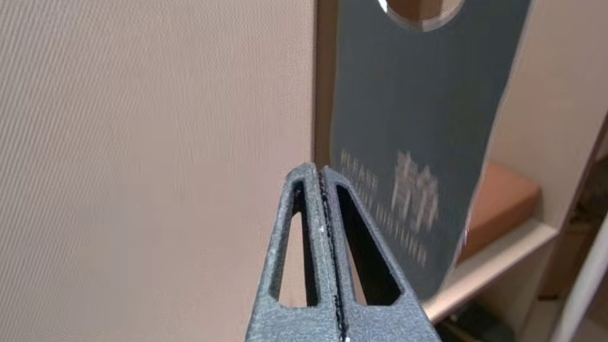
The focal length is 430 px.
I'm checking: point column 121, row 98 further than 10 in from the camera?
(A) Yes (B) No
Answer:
(B)
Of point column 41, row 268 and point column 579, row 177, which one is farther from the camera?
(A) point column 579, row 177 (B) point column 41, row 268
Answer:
(A)
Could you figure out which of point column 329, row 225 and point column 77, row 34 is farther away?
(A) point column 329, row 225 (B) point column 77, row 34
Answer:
(B)
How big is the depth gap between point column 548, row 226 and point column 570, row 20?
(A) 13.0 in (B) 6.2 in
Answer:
(B)
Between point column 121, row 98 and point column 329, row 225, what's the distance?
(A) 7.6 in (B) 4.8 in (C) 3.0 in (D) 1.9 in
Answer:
(B)
